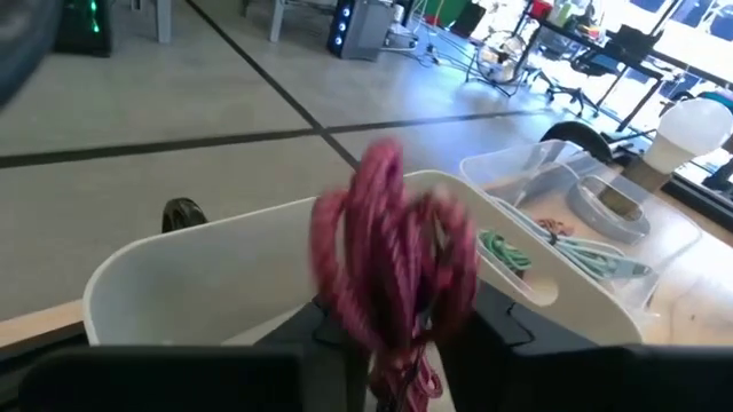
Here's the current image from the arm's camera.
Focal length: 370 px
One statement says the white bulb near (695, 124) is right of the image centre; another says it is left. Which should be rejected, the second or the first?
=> the second
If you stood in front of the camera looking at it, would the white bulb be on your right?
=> no
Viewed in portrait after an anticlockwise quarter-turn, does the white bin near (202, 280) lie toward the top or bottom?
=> bottom
